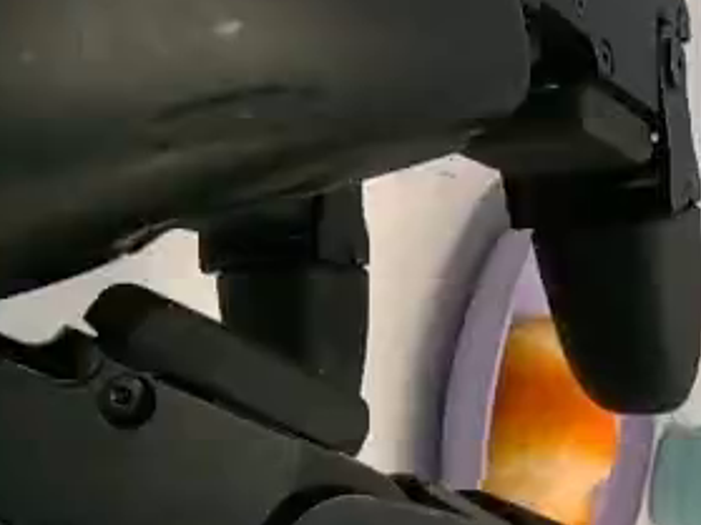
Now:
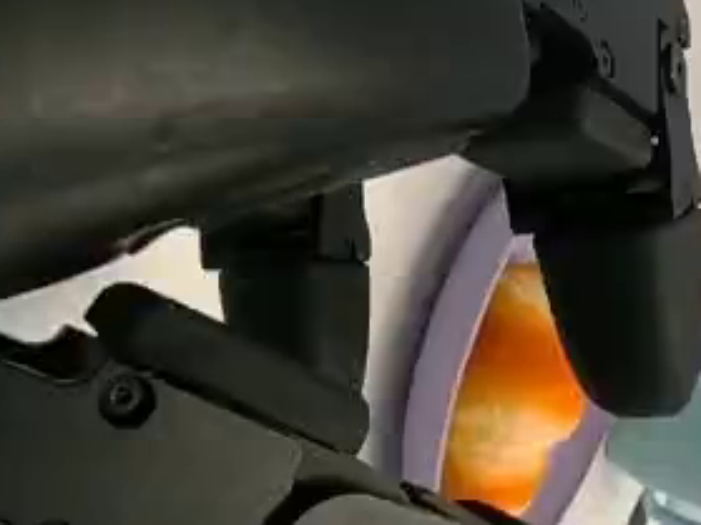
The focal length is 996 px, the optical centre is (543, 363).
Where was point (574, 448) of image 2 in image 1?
[615, 492]
